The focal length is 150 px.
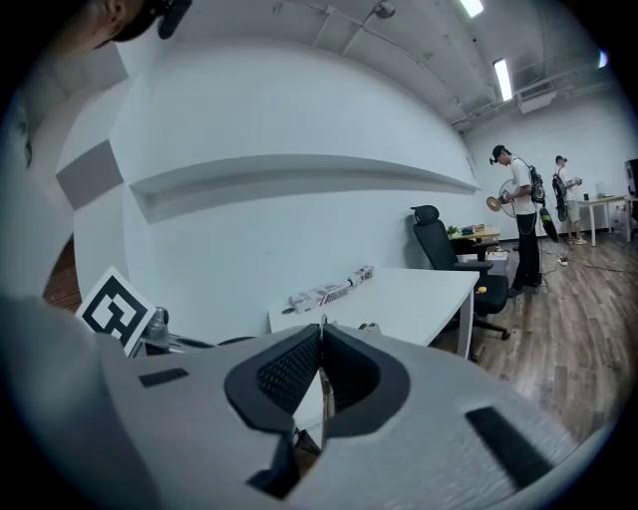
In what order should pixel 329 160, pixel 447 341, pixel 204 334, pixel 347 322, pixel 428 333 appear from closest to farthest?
pixel 428 333 → pixel 347 322 → pixel 204 334 → pixel 329 160 → pixel 447 341

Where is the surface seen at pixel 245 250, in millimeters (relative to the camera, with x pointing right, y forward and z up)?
(-370, 700, 2)

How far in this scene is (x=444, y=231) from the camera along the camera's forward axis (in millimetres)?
1154

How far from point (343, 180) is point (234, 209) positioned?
70.6 centimetres

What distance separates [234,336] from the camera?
0.642m

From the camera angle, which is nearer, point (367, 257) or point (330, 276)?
point (330, 276)

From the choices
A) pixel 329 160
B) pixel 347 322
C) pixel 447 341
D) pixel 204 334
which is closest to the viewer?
pixel 347 322

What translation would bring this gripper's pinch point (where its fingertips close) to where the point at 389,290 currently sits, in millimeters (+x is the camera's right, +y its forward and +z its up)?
(311, 515, -121)

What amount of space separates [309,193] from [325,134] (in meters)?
0.365

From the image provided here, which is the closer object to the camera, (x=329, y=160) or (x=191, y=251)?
(x=191, y=251)

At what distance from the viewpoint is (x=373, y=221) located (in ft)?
3.421

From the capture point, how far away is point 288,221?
798 mm

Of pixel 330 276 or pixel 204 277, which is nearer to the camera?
pixel 204 277

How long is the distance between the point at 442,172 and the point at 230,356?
225.0 centimetres

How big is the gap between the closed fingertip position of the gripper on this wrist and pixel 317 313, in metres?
0.522

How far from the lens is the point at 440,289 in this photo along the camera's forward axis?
47.5cm

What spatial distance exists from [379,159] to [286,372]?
1.169m

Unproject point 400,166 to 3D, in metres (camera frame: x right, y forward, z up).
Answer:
(0.653, 1.057, 0.691)

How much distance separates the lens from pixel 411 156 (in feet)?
3.649

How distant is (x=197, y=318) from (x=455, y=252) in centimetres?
208.8

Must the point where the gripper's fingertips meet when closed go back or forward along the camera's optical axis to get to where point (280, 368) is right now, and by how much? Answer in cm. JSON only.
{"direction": "back", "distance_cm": 4.7}

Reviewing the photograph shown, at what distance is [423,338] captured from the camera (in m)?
0.286

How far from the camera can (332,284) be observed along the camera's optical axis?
2.694 feet

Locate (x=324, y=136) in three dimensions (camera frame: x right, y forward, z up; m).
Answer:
(0.023, 0.744, 0.656)

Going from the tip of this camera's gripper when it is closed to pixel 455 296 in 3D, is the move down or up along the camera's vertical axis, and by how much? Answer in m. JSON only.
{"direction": "down", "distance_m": 0.099}

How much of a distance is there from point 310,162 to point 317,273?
2.083ft

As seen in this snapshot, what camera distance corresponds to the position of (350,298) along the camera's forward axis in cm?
66.1
